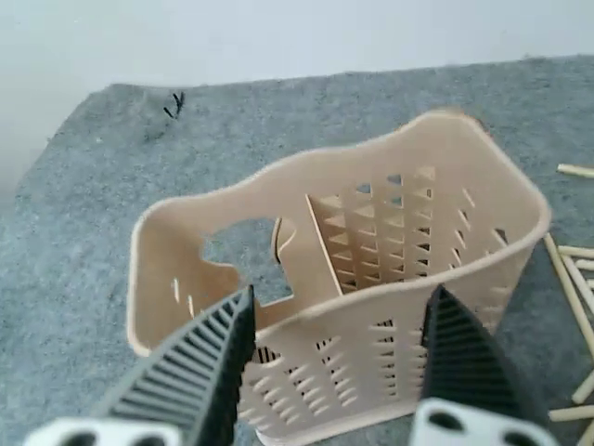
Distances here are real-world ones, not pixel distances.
The distance from pixel (503, 148) to pixel (30, 300) is 16.5 inches.
As far as I can tell, pixel (530, 159) is 13.5 inches from the camera.
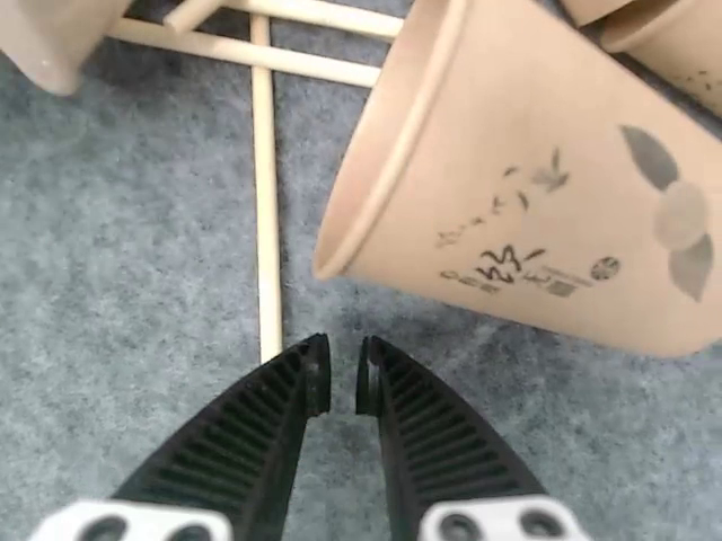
The distance from pixel (73, 149) to pixel (600, 284) is 5.3 inches.
As far as I can tell, pixel (226, 87) is 5.8 inches from the camera.
